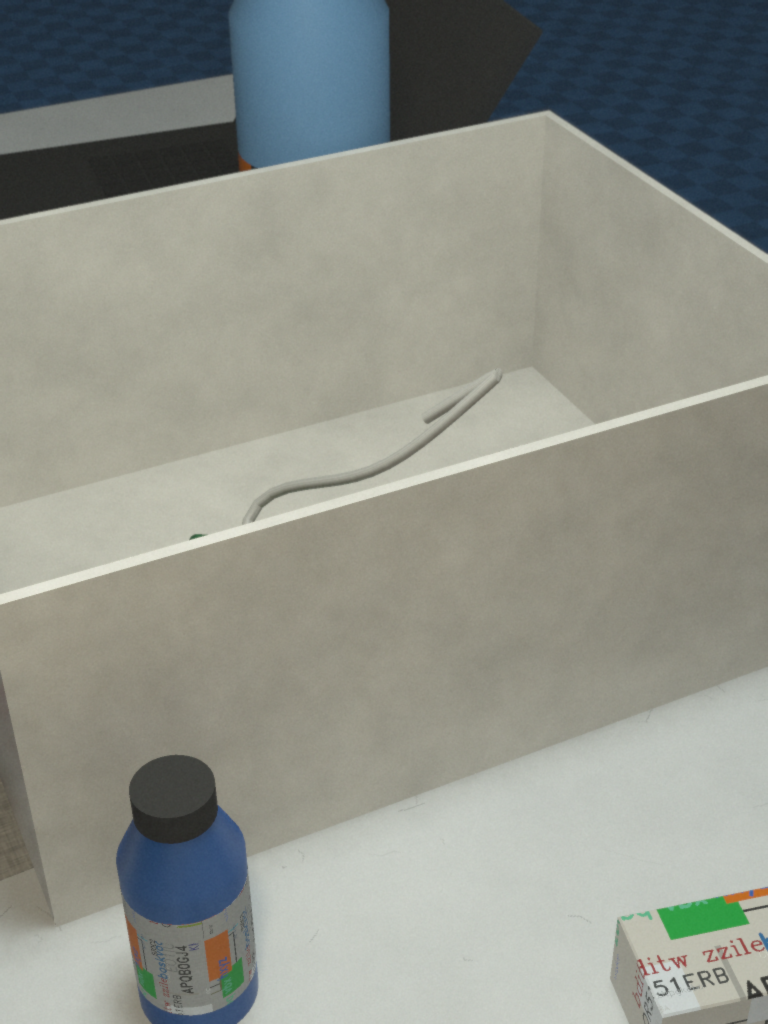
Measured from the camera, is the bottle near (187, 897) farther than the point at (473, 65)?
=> no
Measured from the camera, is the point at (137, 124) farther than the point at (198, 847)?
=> yes
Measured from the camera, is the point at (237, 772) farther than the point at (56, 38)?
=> no
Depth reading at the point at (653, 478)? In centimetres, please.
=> 63.1
